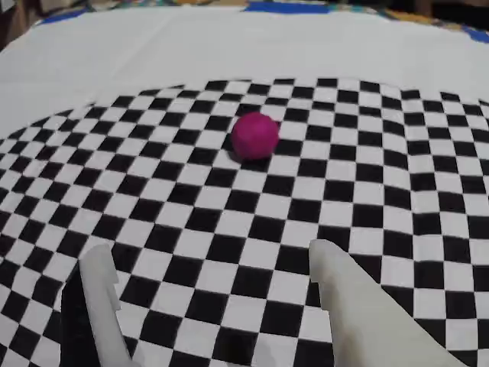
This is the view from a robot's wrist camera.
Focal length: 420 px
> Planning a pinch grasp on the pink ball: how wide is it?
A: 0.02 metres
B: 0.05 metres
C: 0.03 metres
C
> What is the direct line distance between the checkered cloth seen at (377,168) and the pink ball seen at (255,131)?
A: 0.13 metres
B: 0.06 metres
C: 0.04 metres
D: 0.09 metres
D
